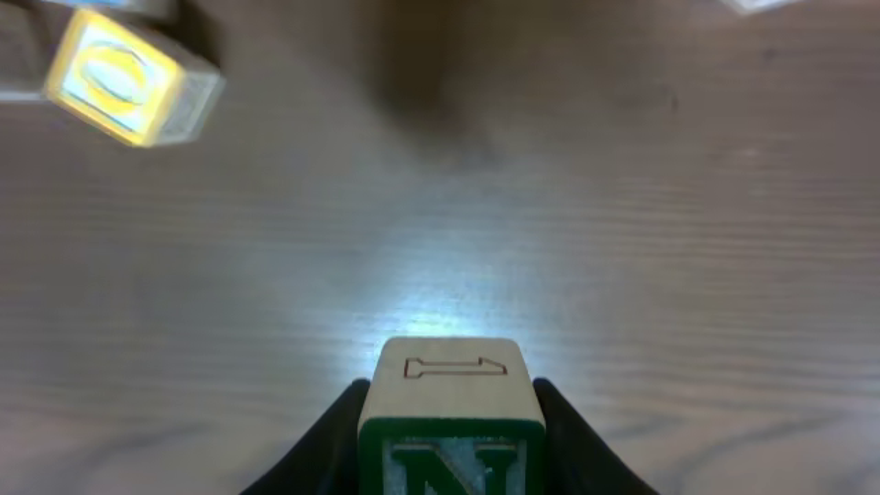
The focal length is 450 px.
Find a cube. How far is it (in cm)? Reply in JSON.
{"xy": [450, 426], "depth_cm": 7.0}
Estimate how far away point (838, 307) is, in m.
0.200
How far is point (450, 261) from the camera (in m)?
0.186
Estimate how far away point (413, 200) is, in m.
0.178
